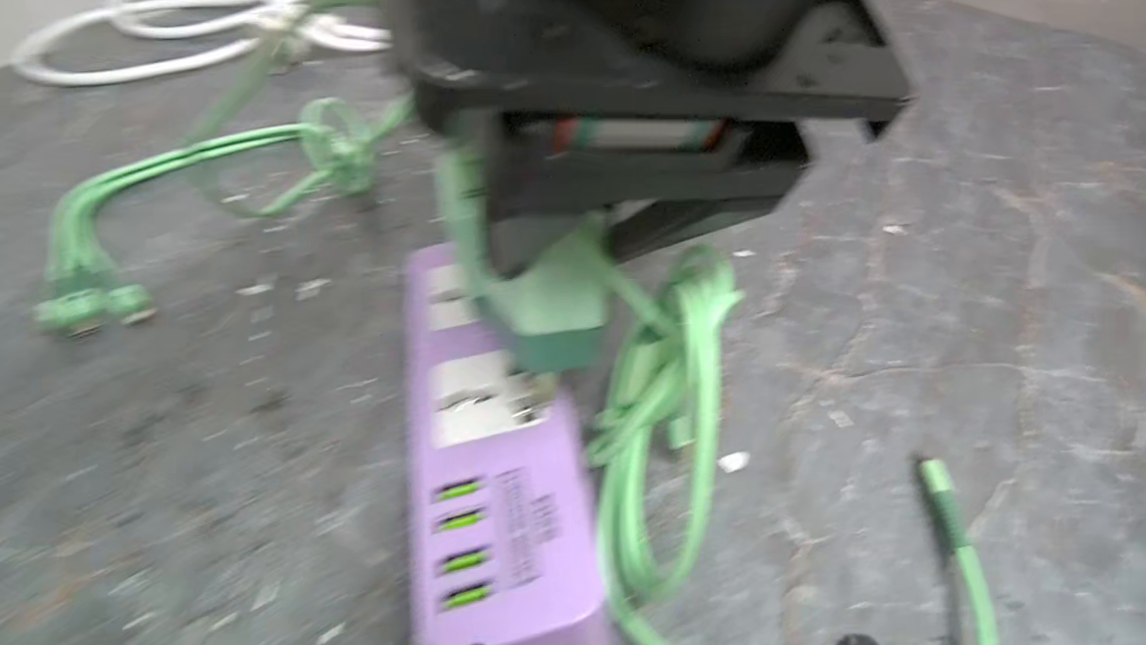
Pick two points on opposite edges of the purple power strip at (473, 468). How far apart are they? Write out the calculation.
Real size ≈ 5.1 cm
Endpoints: (410, 477), (581, 454)
Size in pixels = √((581 - 410)² + (477 - 454)²) = 173 px
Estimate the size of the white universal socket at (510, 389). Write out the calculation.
Real size ≈ 3.9 cm
Endpoints: (435, 406), (553, 380)
Size in pixels = √((553 - 435)² + (406 - 380)²) = 121 px
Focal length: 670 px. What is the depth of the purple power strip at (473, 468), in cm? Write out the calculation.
Distance from the camera = focal length · real size / size in pixels = 670 · 5.1 / 173 = 19.8 cm
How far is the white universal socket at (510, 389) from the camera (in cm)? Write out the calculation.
Distance from the camera = focal length · real size / size in pixels = 670 · 3.9 / 121 = 21.6 cm
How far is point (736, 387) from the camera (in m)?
0.268
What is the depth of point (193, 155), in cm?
37.7
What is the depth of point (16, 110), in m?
0.413
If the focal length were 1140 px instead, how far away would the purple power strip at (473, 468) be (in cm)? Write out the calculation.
Distance from the camera = focal length · real size / size in pixels = 1140 · 5.1 / 173 = 33.6 cm
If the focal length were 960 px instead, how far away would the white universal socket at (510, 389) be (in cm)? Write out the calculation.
Distance from the camera = focal length · real size / size in pixels = 960 · 3.9 / 121 = 30.9 cm
